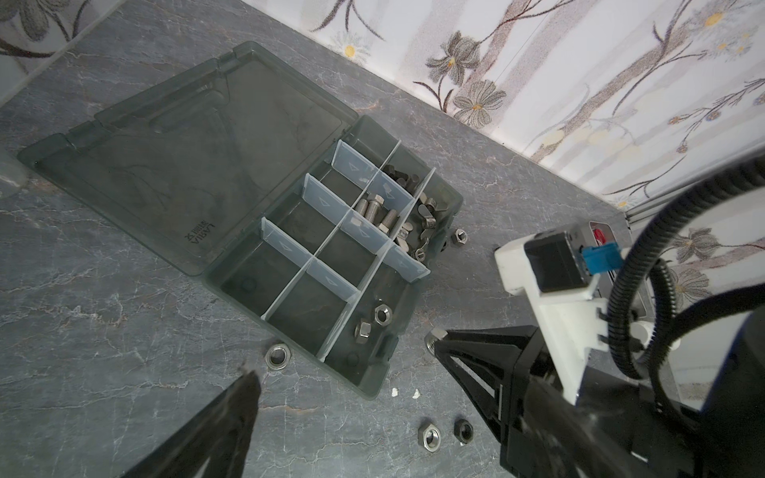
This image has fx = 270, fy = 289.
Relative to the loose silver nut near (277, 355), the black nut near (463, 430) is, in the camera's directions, 212 mm right, 110 mm down and 52 mm forward.
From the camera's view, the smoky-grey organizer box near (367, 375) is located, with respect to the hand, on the left.
